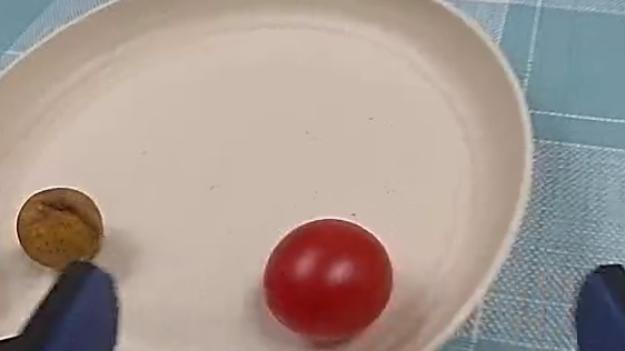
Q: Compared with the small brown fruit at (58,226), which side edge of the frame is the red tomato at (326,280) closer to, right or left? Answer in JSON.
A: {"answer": "right"}
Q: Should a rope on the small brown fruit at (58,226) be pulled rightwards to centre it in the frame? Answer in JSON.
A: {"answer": "yes"}
